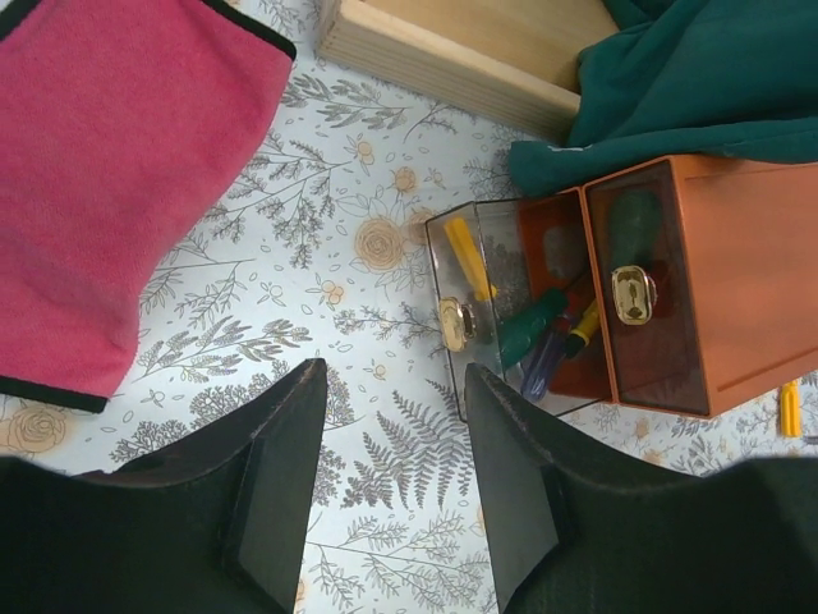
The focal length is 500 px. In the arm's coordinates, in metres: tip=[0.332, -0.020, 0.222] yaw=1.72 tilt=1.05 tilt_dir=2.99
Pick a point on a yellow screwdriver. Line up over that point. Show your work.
Yellow screwdriver: pixel (468, 256)
Where the gripper would land: (256, 364)
Gap right in the image ≈ 0.146 m
Gap up in the image ≈ 0.080 m
Image right, in the arm's axes = (cos(yaw), sin(yaw)) = (cos(1.72), sin(1.72)) = (-0.149, 0.989)
Image up, in the arm's axes = (-sin(yaw), cos(yaw)) = (-0.989, -0.149)
Move = gap right · image right + gap up · image up = 0.146 · (-0.149, 0.989) + 0.080 · (-0.989, -0.149) = (-0.101, 0.132) m
Target = tip + move = (0.332, -0.020) + (-0.101, 0.132) = (0.231, 0.112) m
Distance to move = √((-0.101)² + 0.132²) = 0.166 m
Already lined up (within 0.02 m)? 0.166 ≥ 0.02, so no
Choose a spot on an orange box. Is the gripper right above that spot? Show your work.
Orange box: pixel (754, 282)
Where the gripper would land: (256, 364)
Gap right in the image ≈ 0.296 m
Gap up in the image ≈ 0.058 m
Image right, in the arm's axes = (cos(yaw), sin(yaw)) = (cos(1.72), sin(1.72)) = (-0.149, 0.989)
Image up, in the arm's axes = (-sin(yaw), cos(yaw)) = (-0.989, -0.149)
Move = gap right · image right + gap up · image up = 0.296 · (-0.149, 0.989) + 0.058 · (-0.989, -0.149) = (-0.101, 0.284) m
Target = tip + move = (0.332, -0.020) + (-0.101, 0.284) = (0.231, 0.264) m
Distance to move = √((-0.101)² + 0.284²) = 0.301 m
Lined up (within 0.02 m)? 0.301 ≥ 0.02, so no
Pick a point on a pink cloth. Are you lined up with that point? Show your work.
Pink cloth: pixel (115, 192)
Where the gripper would land: (256, 364)
Gap right in the image ≈ -0.086 m
Gap up in the image ≈ 0.098 m
Image right, in the arm's axes = (cos(yaw), sin(yaw)) = (cos(1.72), sin(1.72)) = (-0.149, 0.989)
Image up, in the arm's axes = (-sin(yaw), cos(yaw)) = (-0.989, -0.149)
Move = gap right · image right + gap up · image up = -0.086 · (-0.149, 0.989) + 0.098 · (-0.989, -0.149) = (-0.084, -0.100) m
Target = tip + move = (0.332, -0.020) + (-0.084, -0.100) = (0.248, -0.120) m
Distance to move = √((-0.084)² + (-0.100)²) = 0.131 m
Lined up (within 0.02 m)? 0.131 ≥ 0.02, so no
